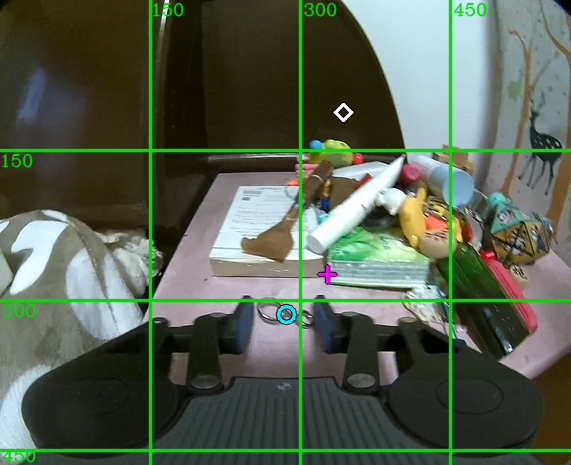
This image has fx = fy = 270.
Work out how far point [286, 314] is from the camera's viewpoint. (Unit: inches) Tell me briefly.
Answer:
About 6.5 inches from the camera.
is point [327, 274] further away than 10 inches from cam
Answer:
Nope.
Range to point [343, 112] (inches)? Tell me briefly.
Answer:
Looks like 14.5 inches.
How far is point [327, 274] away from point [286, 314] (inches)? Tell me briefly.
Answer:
Around 2.0 inches, point to point.
